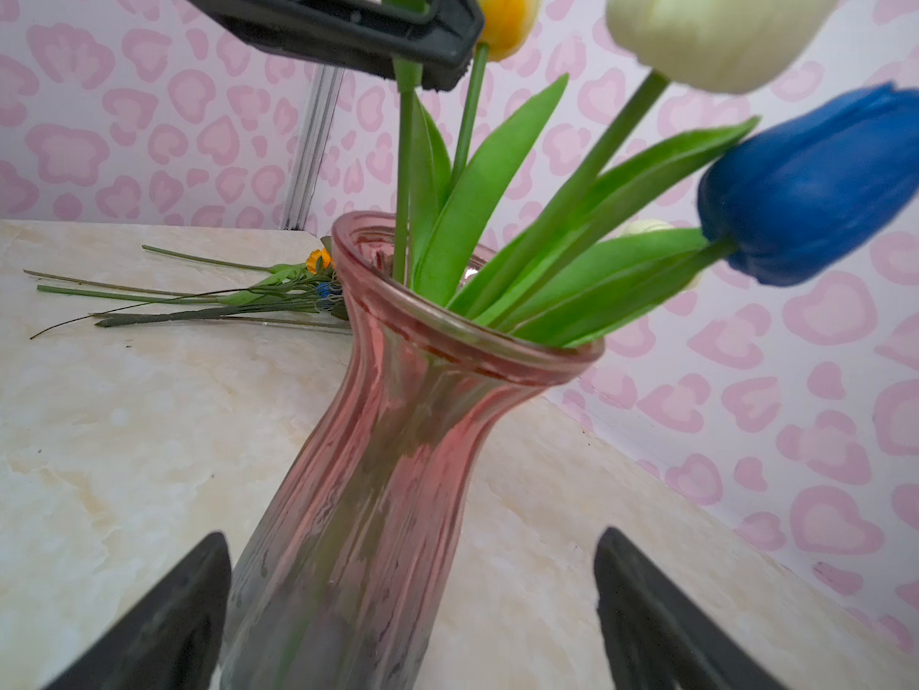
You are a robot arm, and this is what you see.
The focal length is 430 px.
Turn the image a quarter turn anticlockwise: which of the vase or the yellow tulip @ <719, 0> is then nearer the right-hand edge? the vase
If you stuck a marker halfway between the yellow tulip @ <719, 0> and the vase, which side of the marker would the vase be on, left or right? left
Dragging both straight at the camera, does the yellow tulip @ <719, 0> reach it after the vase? no
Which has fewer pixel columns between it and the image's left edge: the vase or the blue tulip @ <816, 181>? the vase
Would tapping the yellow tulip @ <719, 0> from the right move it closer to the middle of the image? yes
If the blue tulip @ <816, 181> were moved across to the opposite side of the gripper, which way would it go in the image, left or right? left
